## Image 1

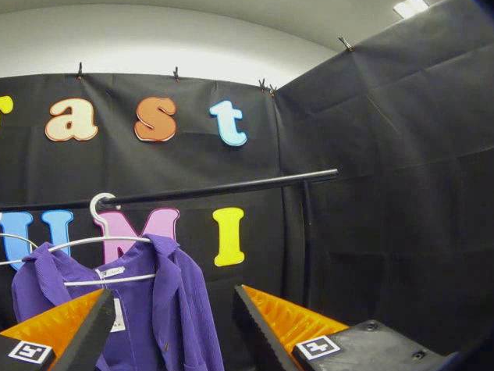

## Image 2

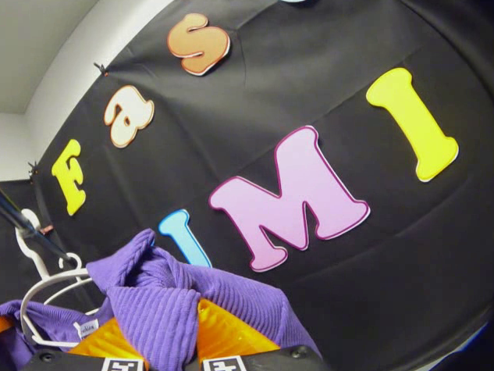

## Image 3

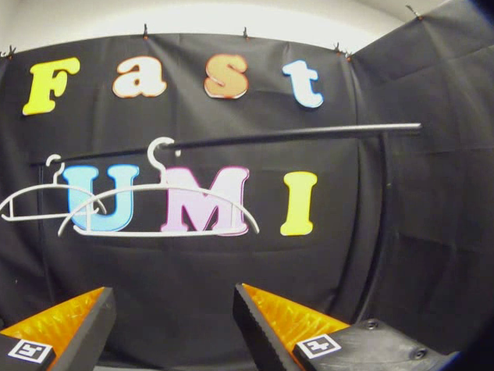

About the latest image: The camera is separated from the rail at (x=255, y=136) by 14.3 inches.
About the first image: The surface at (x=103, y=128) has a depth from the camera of 34.8 inches.
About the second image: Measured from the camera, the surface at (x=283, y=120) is 23.1 inches away.
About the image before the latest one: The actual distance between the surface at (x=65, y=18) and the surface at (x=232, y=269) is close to 92.4 inches.
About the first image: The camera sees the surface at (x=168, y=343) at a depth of 16.2 inches.
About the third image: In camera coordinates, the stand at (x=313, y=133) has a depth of 13.3 inches.
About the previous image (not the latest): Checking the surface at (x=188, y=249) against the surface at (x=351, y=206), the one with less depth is the surface at (x=351, y=206).
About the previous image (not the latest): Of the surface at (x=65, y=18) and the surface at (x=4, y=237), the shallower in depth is the surface at (x=4, y=237).
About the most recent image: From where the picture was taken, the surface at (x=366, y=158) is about 44.2 inches away.
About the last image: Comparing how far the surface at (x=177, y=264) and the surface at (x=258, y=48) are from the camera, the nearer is the surface at (x=177, y=264).
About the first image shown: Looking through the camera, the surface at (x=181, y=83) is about 46.1 inches away.
